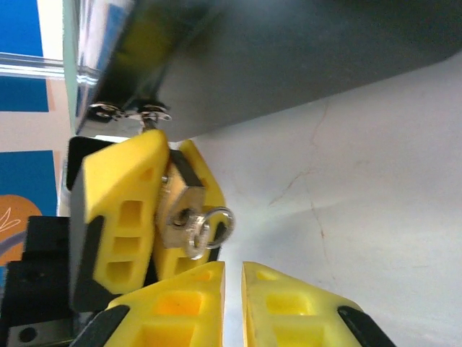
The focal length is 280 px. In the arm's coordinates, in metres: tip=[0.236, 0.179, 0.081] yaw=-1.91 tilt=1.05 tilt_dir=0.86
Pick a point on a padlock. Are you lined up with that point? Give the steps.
Padlock: pixel (175, 209)
Where the gripper would land if lowered straight down: (365, 234)
Error right in the image: about -0.018 m
Error up in the image: about 0.020 m
Image right, in the arm's axes = (cos(yaw), sin(yaw)) = (cos(-1.91), sin(-1.91)) = (-0.333, -0.943)
Image up, in the arm's axes = (-sin(yaw), cos(yaw)) = (0.943, -0.333)
Move = error right * image right + error up * image up = -0.018 * (-0.333, -0.943) + 0.020 * (0.943, -0.333) = (0.025, 0.010) m
New position = tip + move = (0.236, 0.179) + (0.025, 0.010) = (0.261, 0.189) m
Distance to move = sqrt(0.025^2 + 0.010^2) = 0.027 m
Lined up (within 0.02 m)? 0.027 >= 0.02, so no
